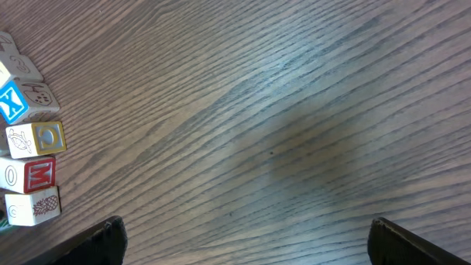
Question: A scanner reads this picture one horizontal line at a time, beginning with the bottom line. Which of the blue-faced cube seen at (28, 101) or the red-line drawing seen at (47, 204) does it reach first?
Answer: the red-line drawing

Question: Measuring the gap starting at the blue-faced cube seen at (28, 101) and ending at the gripper, which direction would the ruler point, from the camera's view, right or left?
Answer: right

Question: Cropping in from just one edge, from which edge, top or bottom, would the blue-faced cube seen at (28, 101) survive longer than the red-line drawing seen at (47, 204)?
Answer: bottom

Question: Suppose a toy car drives from the blue-faced cube seen at (28, 101) straight to the photo's right side. Does it have to cross the middle of the photo?
Answer: yes

